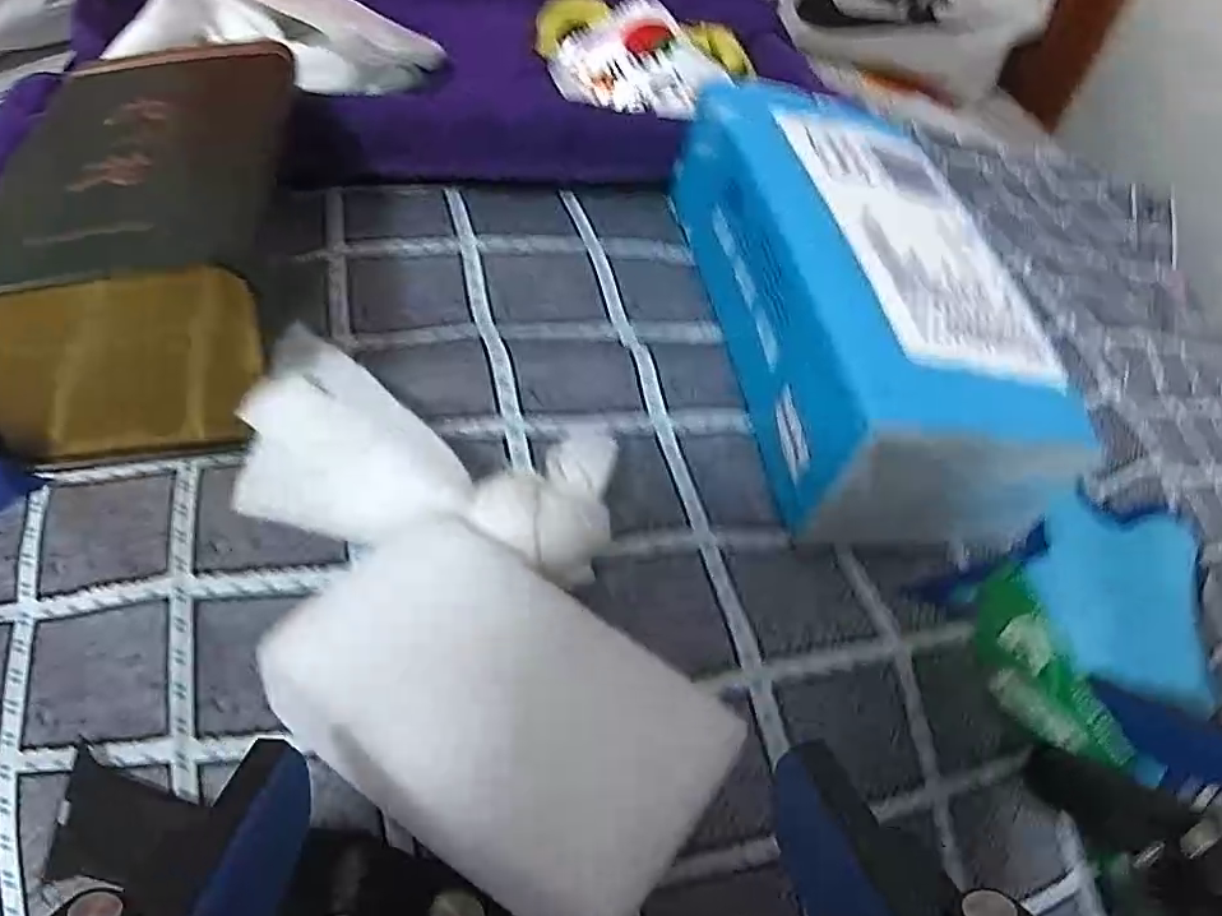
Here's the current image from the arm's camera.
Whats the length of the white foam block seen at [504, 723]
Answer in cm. 8cm
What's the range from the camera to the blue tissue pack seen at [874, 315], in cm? 17cm
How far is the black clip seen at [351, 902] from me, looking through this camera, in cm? 14cm
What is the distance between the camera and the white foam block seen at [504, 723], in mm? 132mm
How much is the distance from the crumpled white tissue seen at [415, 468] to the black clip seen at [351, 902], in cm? 9cm
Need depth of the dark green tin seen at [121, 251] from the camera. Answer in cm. 14cm
